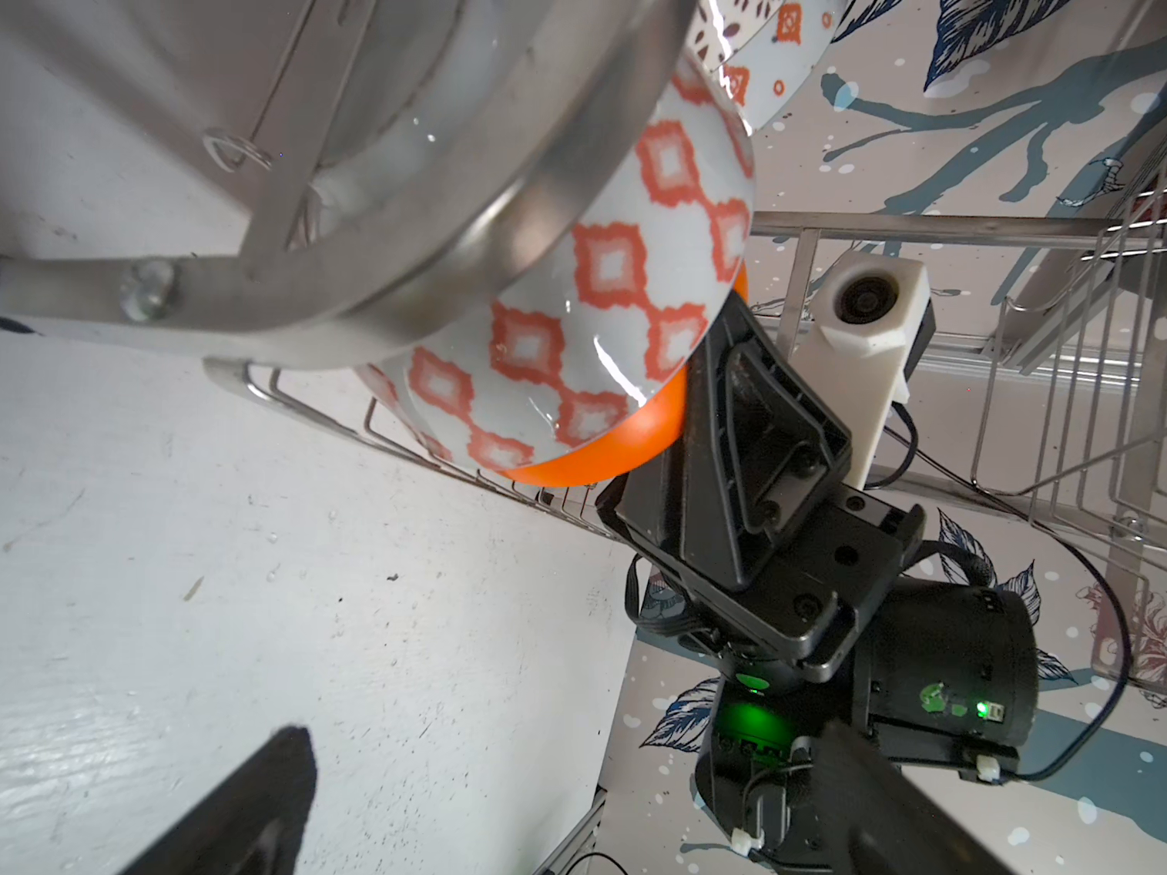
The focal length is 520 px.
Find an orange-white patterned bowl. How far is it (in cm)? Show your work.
Location: (514, 387)
Edges: (434, 453), (750, 146)
Span in pixels = √((750 - 434)² + (453 - 146)²) = 441 px
Actual span ≈ 9.6 cm
Distance from the camera = focal length × actual span / span in pixels = 520 × 9.6 / 441 = 11.3 cm
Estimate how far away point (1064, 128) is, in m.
0.440
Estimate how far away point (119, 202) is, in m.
0.139
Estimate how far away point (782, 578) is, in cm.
15.9
